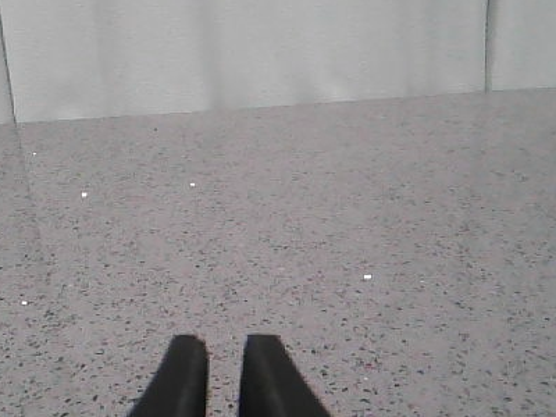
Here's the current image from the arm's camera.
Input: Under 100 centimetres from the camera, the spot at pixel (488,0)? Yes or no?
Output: Yes
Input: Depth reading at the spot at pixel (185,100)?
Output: 62.6 centimetres, roughly.
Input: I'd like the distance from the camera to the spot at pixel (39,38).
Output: 57.2 centimetres.
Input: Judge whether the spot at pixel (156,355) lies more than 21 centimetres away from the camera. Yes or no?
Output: Yes
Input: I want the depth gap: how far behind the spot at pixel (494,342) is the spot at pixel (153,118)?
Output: 31.7 centimetres farther.
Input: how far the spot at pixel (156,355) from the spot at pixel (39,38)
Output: About 38.7 centimetres apart.
